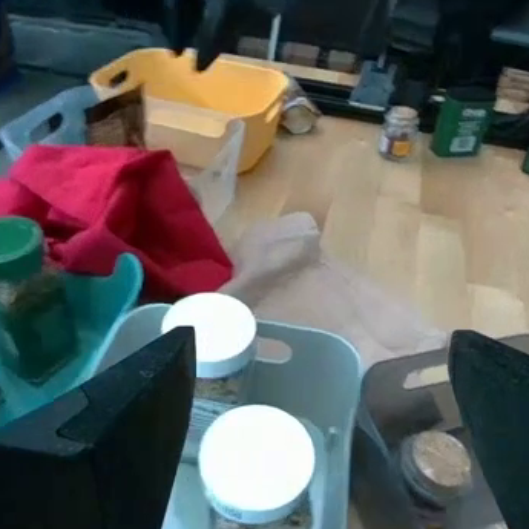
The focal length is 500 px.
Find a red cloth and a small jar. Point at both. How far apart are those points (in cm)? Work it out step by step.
Red cloth: pixel (106, 198), depth ≈ 36.5 cm
Small jar: pixel (256, 457), depth ≈ 19.7 cm
Difference across the image ≈ 17.0 cm
Depth difference = 36.5 − 19.7 = 16.8 cm
Distance = √(difference across the image² + depth difference²) = √(17.0² + 16.8²) = 23.9 cm
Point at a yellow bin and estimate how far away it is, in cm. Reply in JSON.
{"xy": [236, 89], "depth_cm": 64.0}
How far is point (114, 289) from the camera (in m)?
0.359
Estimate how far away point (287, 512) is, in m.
0.188
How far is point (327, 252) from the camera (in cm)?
49.0
